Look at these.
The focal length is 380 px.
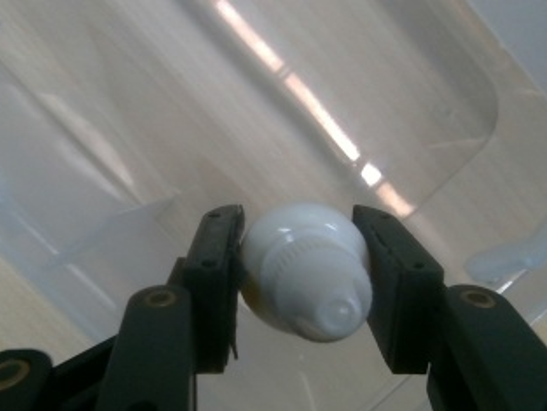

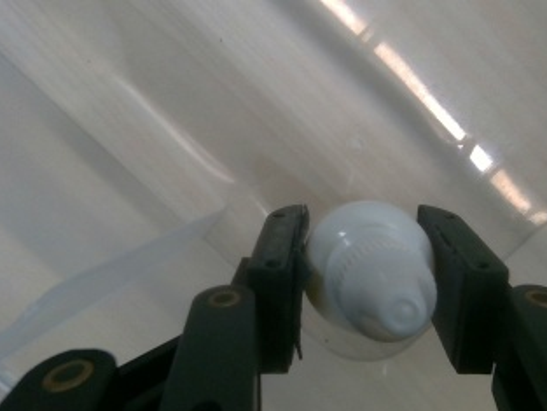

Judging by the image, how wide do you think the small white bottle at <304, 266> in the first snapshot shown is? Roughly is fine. Roughly 3 cm.
